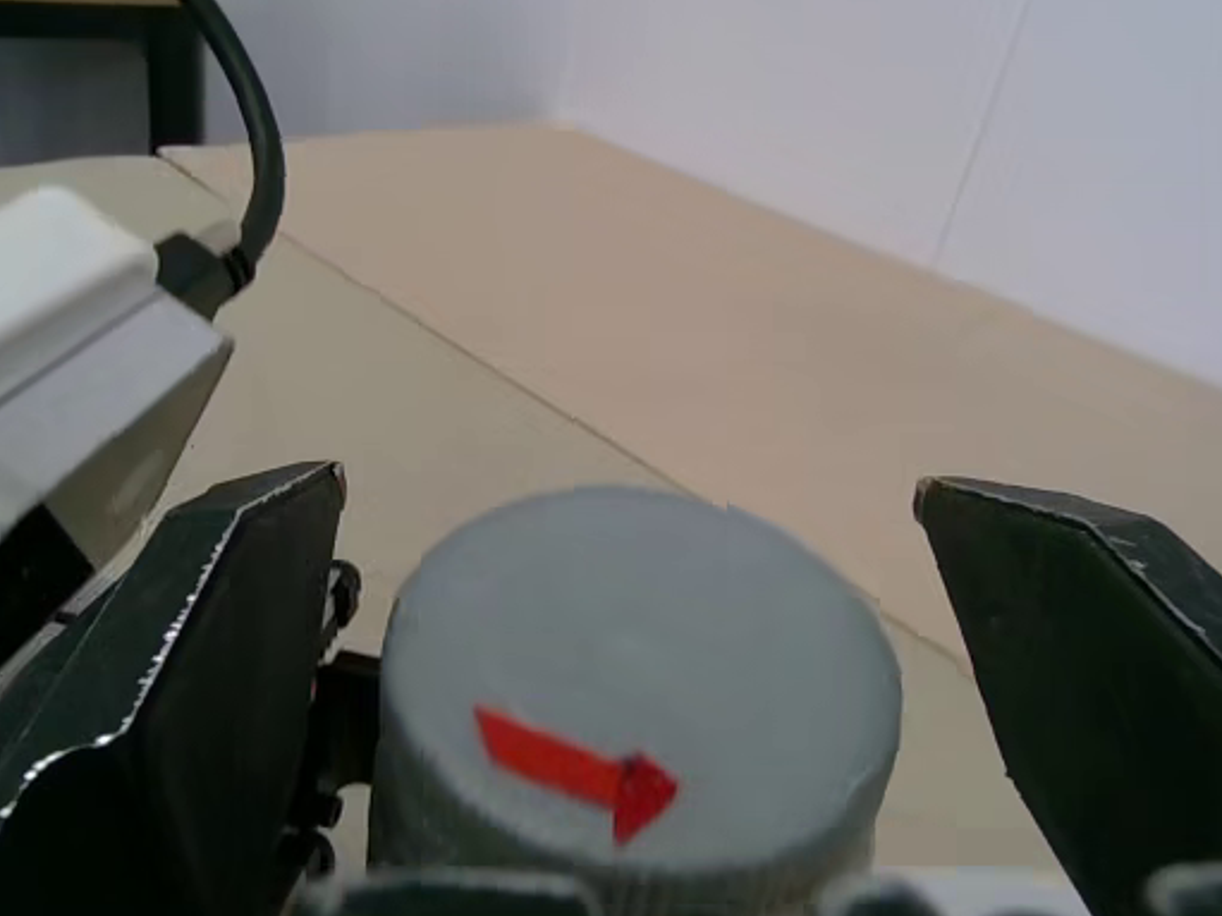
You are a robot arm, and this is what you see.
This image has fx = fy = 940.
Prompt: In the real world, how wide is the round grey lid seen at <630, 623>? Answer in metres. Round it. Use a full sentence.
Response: The real-world width of the round grey lid seen at <630, 623> is close to 0.04 metres.

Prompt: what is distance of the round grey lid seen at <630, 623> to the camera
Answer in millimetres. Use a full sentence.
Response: The estimated depth of the round grey lid seen at <630, 623> from the camera is 88 millimetres.

